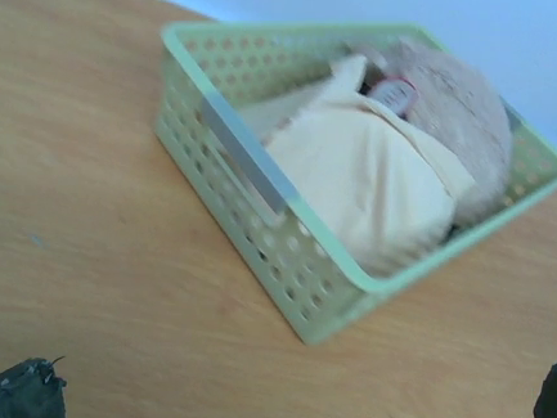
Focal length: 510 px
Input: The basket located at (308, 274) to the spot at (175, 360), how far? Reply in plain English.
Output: That's roughly 8.4 centimetres.
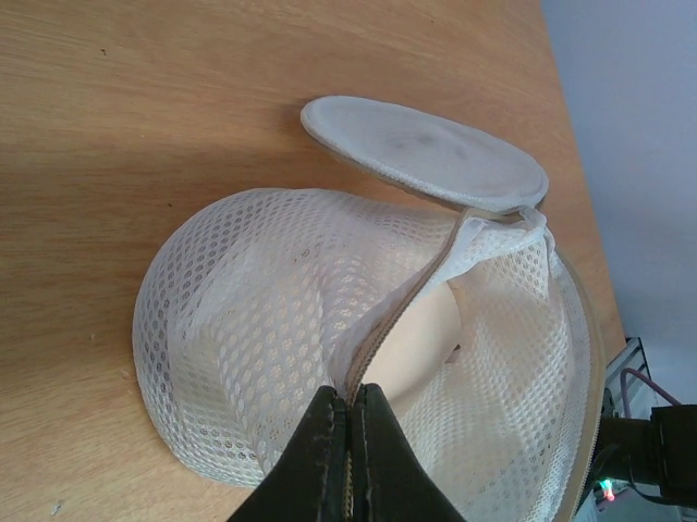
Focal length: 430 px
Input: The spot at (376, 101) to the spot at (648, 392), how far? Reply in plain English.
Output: That's roughly 65.4 centimetres.
